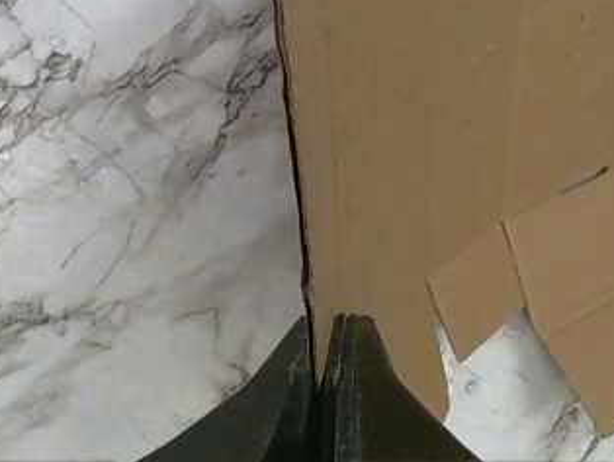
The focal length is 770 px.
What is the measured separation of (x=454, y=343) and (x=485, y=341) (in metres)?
0.031

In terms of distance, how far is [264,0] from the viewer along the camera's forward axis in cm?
29.2

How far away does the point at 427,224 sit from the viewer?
0.279 m

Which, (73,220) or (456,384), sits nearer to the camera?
(73,220)

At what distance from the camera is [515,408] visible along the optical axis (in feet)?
1.099

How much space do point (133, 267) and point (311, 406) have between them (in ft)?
0.653

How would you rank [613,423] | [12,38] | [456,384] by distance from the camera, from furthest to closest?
[456,384], [613,423], [12,38]

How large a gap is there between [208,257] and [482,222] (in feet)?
0.359

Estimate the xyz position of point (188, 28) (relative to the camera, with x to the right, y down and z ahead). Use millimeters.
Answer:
(-43, -74, 287)

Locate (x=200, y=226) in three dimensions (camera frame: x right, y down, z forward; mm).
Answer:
(-40, -2, 295)

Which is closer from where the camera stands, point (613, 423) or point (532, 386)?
point (613, 423)

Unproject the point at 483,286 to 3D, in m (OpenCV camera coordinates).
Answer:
(0.073, 0.023, 0.311)

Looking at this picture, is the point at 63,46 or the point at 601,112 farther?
the point at 601,112

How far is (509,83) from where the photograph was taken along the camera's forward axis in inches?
10.62

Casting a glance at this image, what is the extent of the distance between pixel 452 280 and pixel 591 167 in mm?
83

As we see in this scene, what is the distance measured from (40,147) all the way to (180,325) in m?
0.082

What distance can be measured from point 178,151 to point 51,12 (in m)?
0.064

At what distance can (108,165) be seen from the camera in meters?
0.285

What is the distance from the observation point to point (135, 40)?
28.3cm

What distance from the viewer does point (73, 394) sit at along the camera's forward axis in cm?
29.1

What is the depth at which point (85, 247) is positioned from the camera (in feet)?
0.939

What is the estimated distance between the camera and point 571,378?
309 mm

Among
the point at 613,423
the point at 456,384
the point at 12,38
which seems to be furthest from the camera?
the point at 456,384
